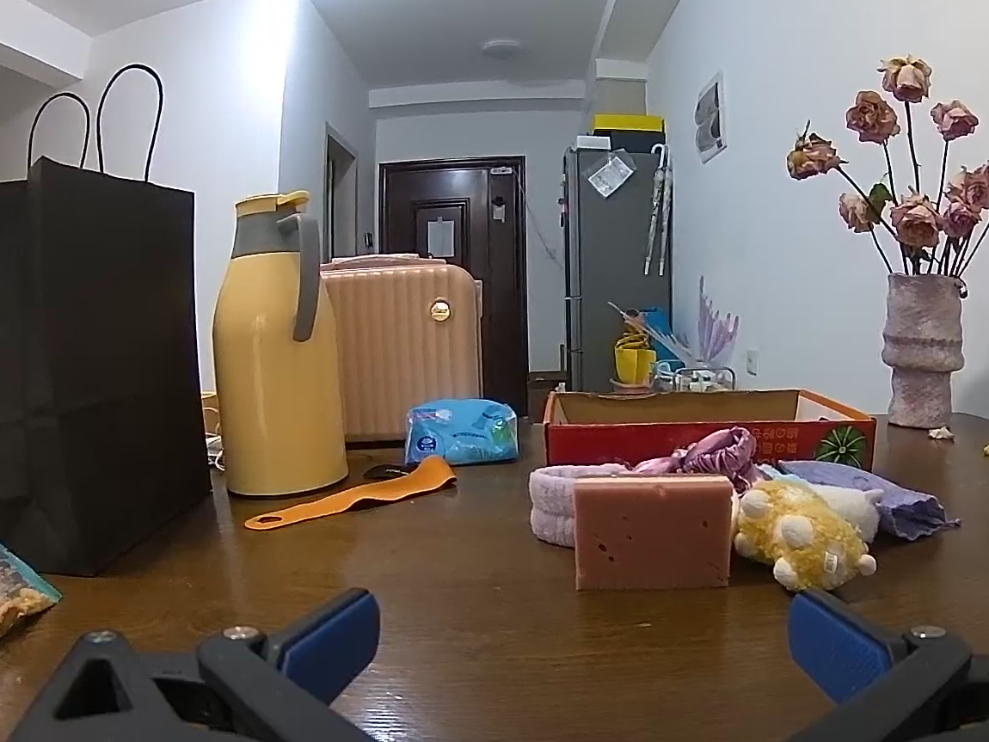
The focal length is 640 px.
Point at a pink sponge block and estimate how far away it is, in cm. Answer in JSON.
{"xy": [652, 534], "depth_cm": 39.9}
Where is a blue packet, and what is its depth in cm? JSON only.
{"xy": [459, 429], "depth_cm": 73.2}
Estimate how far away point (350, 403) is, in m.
0.81
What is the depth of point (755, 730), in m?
0.26
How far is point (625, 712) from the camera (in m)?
0.28
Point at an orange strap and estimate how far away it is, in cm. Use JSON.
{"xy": [358, 499], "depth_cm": 59.4}
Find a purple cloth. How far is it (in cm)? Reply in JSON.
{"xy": [900, 502], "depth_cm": 45.4}
